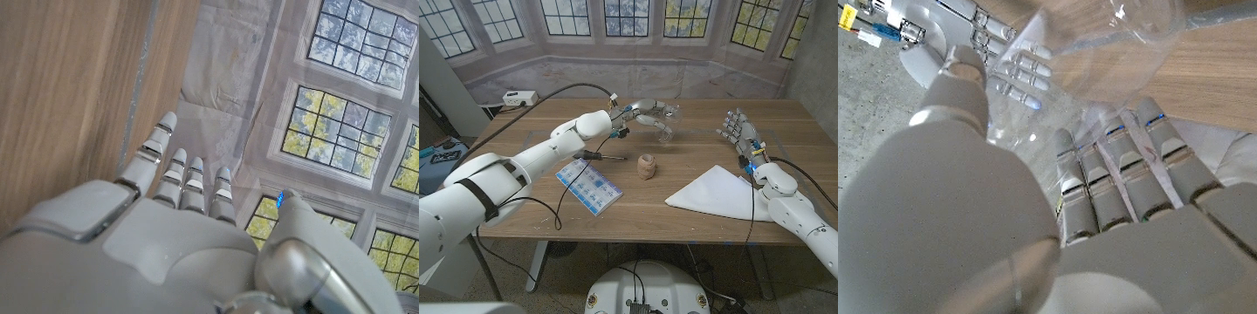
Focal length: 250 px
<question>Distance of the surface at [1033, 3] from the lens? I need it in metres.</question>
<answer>0.391</answer>
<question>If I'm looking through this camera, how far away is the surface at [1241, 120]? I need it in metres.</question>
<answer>0.342</answer>
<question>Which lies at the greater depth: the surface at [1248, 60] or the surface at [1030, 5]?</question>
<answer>surface at [1030, 5]</answer>
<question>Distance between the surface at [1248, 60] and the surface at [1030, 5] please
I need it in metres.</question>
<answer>0.314</answer>
